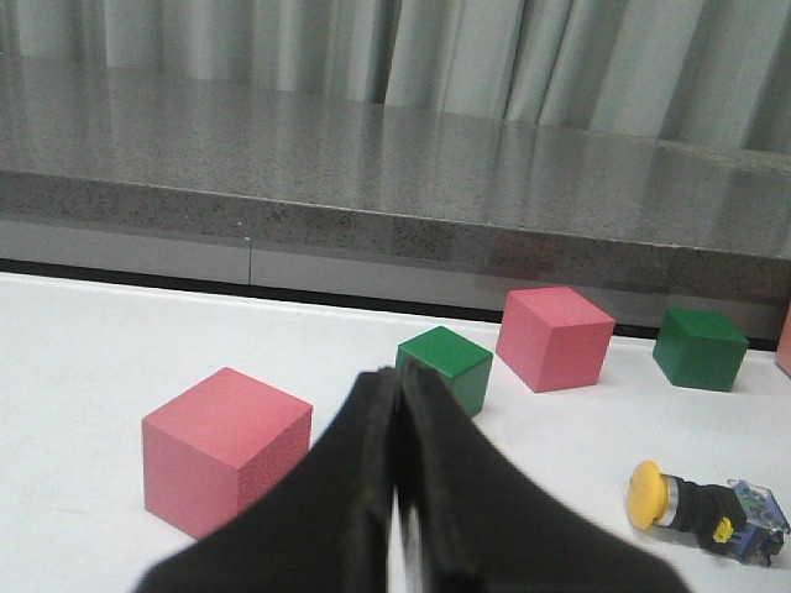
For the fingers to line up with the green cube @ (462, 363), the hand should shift 1.9 inches to the right.
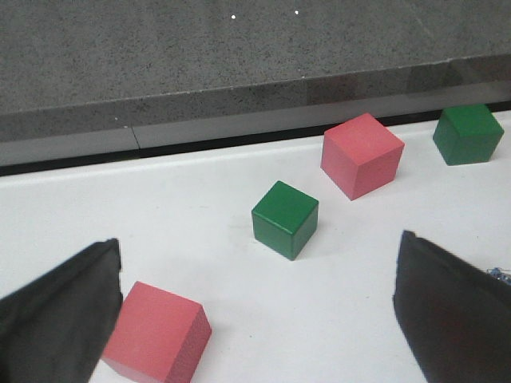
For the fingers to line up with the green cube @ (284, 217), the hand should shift 1.2 inches to the right.
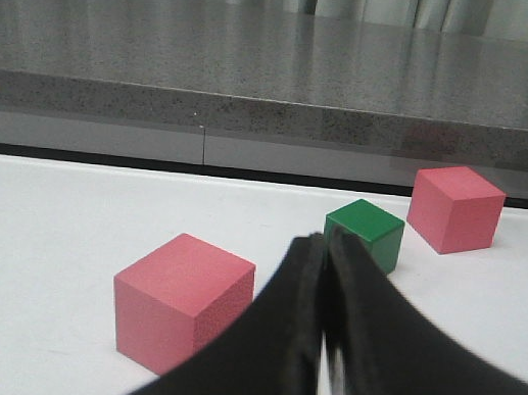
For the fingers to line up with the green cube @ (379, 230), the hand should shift 1.9 inches to the right.
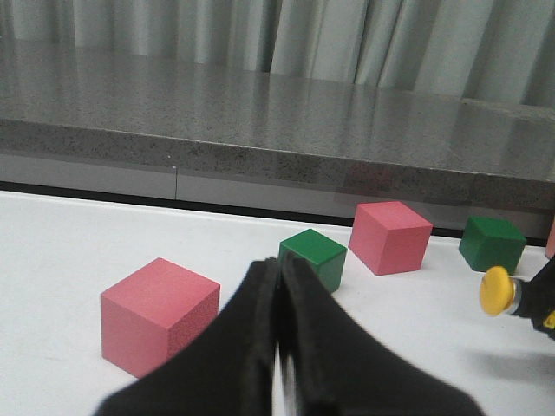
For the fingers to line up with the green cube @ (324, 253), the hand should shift 1.9 inches to the right.
